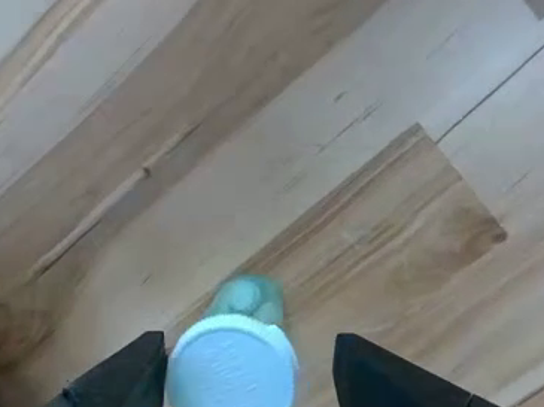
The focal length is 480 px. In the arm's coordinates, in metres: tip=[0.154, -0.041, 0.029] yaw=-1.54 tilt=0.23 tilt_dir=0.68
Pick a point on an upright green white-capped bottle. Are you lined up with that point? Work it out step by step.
Upright green white-capped bottle: pixel (234, 371)
Where the gripper would land: (259, 356)
Offset right in the image ≈ -0.005 m
Offset up in the image ≈ 0.001 m
Image right, in the arm's axes = (cos(yaw), sin(yaw)) = (cos(-1.54), sin(-1.54)) = (0.031, -1.000)
Image up, in the arm's axes = (-sin(yaw), cos(yaw)) = (1.000, 0.031)
Move = offset right × image right + offset up × image up = -0.005 × (0.031, -1.000) + 0.001 × (1.000, 0.031) = (0.001, 0.005) m
New position = tip + move = (0.154, -0.041) + (0.001, 0.005) = (0.155, -0.036) m
Distance to move = √(0.001² + 0.005²) = 0.005 m
Lined up (within 0.02 m)? 0.005 < 0.02, so yes
